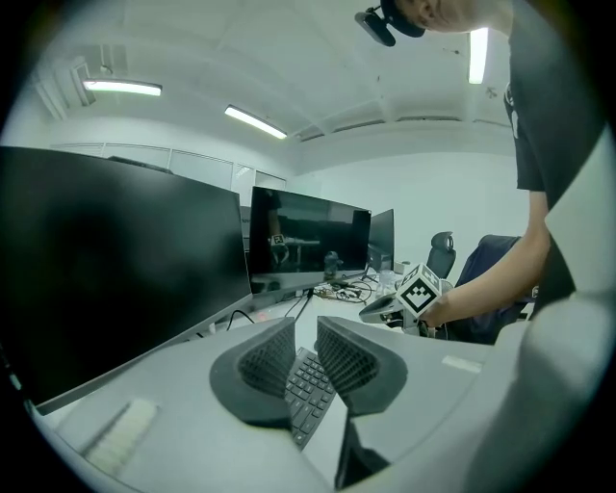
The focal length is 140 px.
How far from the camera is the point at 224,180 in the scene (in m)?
2.47

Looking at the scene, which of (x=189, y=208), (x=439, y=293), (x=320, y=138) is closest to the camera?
(x=439, y=293)

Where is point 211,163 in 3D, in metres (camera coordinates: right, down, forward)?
(-1.802, -1.545, 2.191)

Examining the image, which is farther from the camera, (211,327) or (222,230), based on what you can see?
(211,327)

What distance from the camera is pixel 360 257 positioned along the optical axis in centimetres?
74.8

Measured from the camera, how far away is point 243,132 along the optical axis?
8.194 ft

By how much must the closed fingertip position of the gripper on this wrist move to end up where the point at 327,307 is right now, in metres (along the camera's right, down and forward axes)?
(0.081, 0.224, 0.506)

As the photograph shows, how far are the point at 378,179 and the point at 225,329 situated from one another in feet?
10.27

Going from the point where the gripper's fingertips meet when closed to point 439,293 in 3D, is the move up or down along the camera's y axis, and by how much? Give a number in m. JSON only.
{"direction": "down", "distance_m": 0.034}

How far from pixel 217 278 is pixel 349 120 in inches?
159.57

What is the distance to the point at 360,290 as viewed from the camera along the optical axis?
2.551 ft

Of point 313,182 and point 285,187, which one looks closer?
point 313,182

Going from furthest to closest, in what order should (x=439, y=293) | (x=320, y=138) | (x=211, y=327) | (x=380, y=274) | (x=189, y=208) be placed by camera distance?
(x=320, y=138) → (x=380, y=274) → (x=211, y=327) → (x=189, y=208) → (x=439, y=293)

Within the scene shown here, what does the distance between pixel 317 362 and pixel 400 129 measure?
3.76 meters

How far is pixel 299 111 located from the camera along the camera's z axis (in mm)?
2318

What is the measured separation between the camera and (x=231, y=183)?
2.58 metres

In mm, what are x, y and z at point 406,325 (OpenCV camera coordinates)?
(213, 173, 253)

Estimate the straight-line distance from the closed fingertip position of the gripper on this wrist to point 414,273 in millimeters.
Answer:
248

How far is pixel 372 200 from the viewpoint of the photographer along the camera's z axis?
2617mm

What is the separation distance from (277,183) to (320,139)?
5.443 feet

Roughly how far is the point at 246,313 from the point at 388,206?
2.79 metres

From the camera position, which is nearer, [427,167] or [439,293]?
[439,293]

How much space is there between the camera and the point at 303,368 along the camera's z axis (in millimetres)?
279

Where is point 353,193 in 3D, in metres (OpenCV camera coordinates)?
(0.954, -1.102, 2.842)

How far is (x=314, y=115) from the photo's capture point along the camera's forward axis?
254.0cm

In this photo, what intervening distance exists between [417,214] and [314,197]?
2.51 meters

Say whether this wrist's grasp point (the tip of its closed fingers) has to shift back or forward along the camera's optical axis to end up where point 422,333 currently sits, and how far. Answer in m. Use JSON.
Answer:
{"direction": "forward", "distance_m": 0.115}
